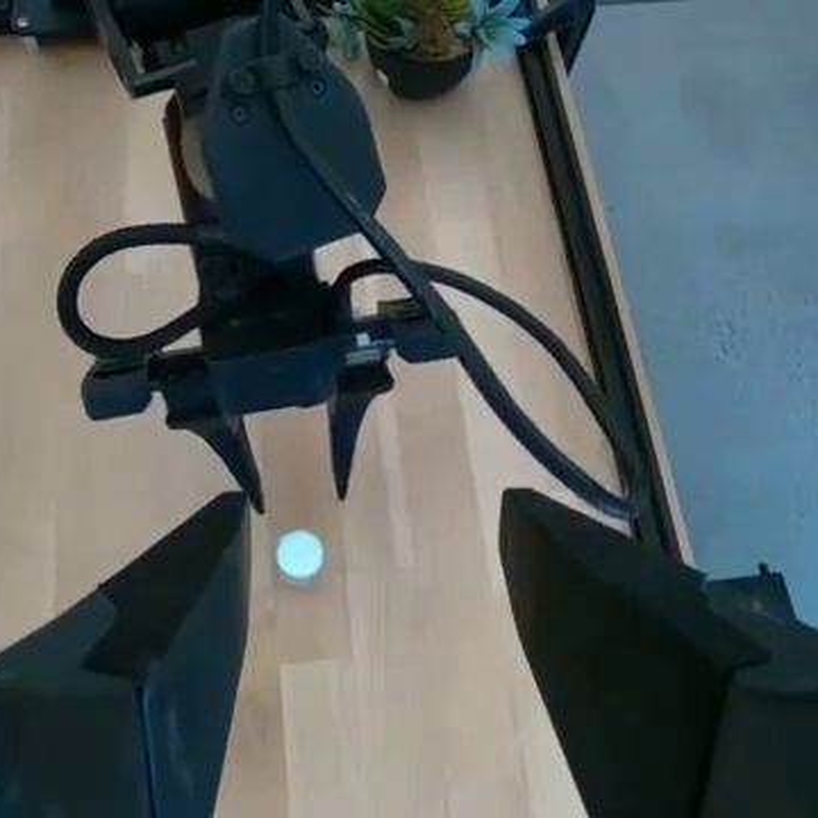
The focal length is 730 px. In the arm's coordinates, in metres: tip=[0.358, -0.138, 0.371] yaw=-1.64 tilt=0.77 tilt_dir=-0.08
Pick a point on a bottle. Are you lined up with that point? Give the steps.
Bottle: pixel (303, 557)
Going straight down, the gripper lands at: (321, 679)
Error right in the picture ~ -0.012 m
Error up in the picture ~ 0.071 m
Picture right, in the arm's axes = (cos(yaw), sin(yaw)) = (cos(-1.64), sin(-1.64)) = (-0.069, -0.998)
Picture up, in the arm's axes = (-sin(yaw), cos(yaw)) = (0.998, -0.069)
Move = error right * picture right + error up * picture up = -0.012 * (-0.069, -0.998) + 0.071 * (0.998, -0.069) = (0.072, 0.007) m
New position = tip + move = (0.358, -0.138) + (0.072, 0.007) = (0.430, -0.131) m
Length of the move = sqrt(0.072**2 + 0.007**2) = 0.072 m
Lined up (within 0.02 m)? 0.072 >= 0.02, so no
